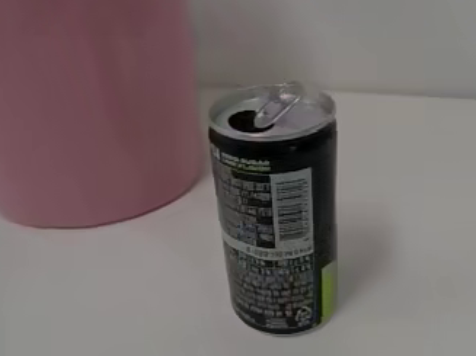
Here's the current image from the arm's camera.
The can seen at 275,208: how long? No need to be exact.
11 cm.

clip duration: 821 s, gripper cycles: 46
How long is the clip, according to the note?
821 s

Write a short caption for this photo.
Opened drink beside a pink container

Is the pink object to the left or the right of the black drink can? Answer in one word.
Left

How wide should I open the fingers to get around the can seen at 275,208? No need to be exact.
5 cm.

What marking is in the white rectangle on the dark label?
A barcode

